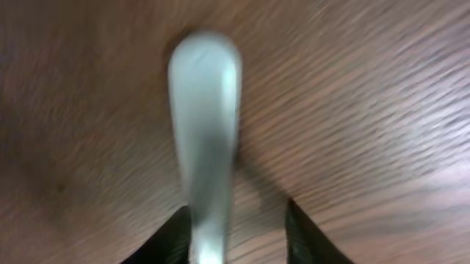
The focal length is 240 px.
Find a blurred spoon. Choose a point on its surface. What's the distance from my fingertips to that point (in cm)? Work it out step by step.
Where the fingertips would meet: at (232, 218), depth ≈ 9.5 cm
Blurred spoon: at (204, 110), depth ≈ 8.1 cm
Forward = object depth - fingertip depth = 8.1 - 9.5 = -1.4 cm
Right of the fingertips ≈ -0.9 cm
Down from the fingertips ≈ -4.2 cm
Straight-line distance = √(forward² + right² + down²) = √((-1.4)² + (-0.9)² + (-4.2)²) = 4.5 cm
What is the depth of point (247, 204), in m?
0.096
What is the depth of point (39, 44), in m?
0.083
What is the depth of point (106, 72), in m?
0.083
